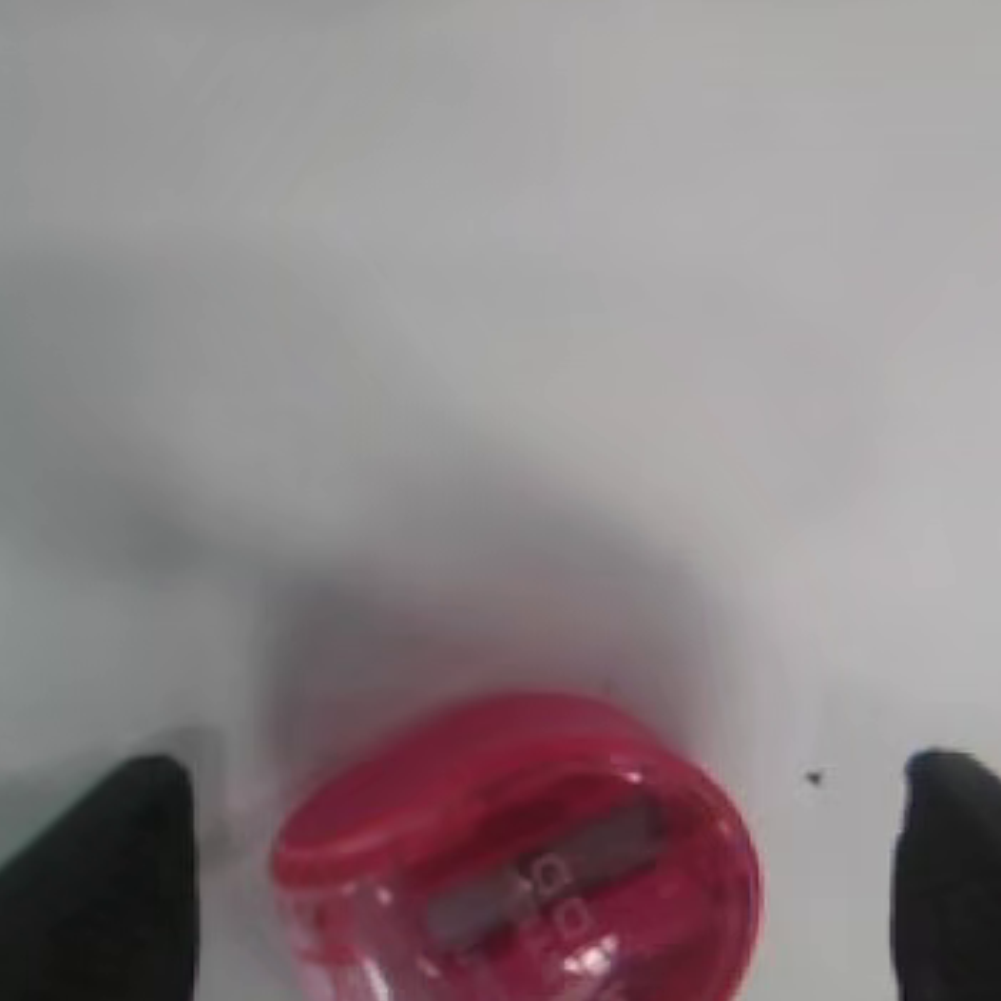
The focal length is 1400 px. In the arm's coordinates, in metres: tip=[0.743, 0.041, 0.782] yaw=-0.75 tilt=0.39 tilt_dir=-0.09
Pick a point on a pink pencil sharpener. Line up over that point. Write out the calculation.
Pink pencil sharpener: pixel (520, 928)
Going straight down, the gripper lands at: (547, 857)
Error right in the image: about -0.003 m
Error up in the image: about -0.006 m
Image right, in the arm's axes = (cos(yaw), sin(yaw)) = (cos(-0.75), sin(-0.75)) = (0.732, -0.682)
Image up, in the arm's axes = (-sin(yaw), cos(yaw)) = (0.682, 0.732)
Move = error right * image right + error up * image up = -0.003 * (0.732, -0.682) + (-0.006) * (0.682, 0.732) = (-0.006, -0.002) m
New position = tip + move = (0.743, 0.041) + (-0.006, -0.002) = (0.737, 0.039) m
Distance to move = sqrt((-0.006)^2 + (-0.002)^2) = 0.006 m
Lined up before the move (within 0.02 m)? 0.006 < 0.02, so yes
